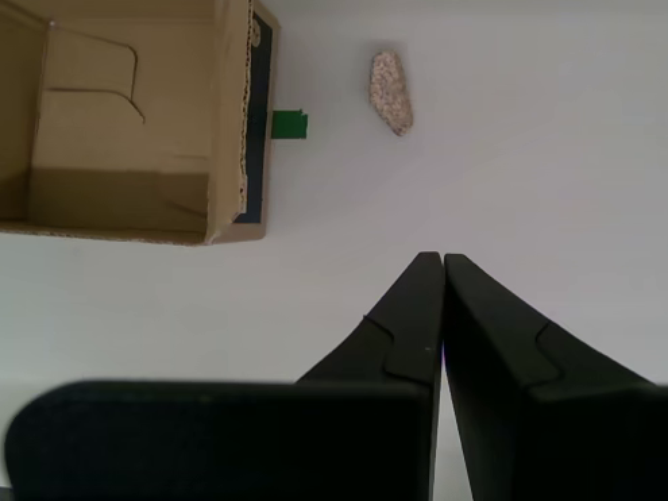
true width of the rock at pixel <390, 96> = 3.1 cm
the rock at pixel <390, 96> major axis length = 6.6 cm
